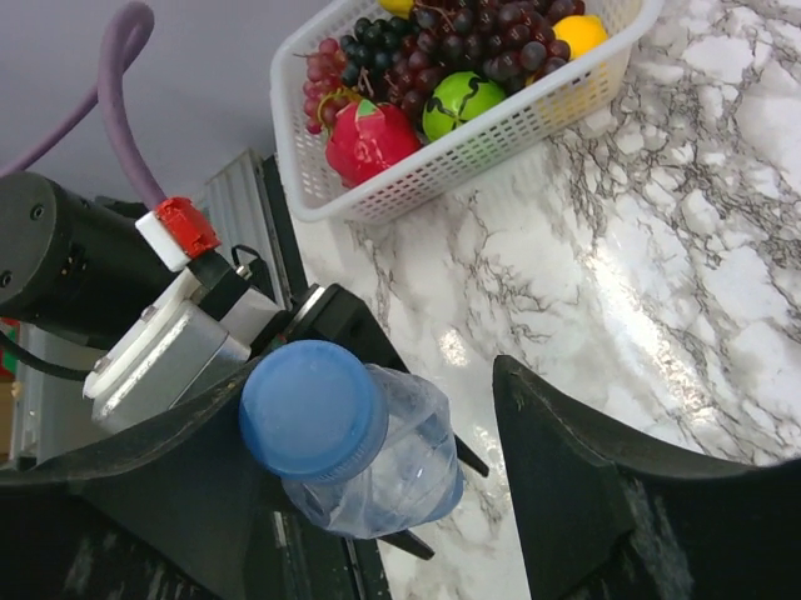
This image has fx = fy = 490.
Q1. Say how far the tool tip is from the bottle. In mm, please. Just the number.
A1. 47

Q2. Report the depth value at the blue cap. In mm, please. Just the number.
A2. 105

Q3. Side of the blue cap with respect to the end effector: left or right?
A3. left

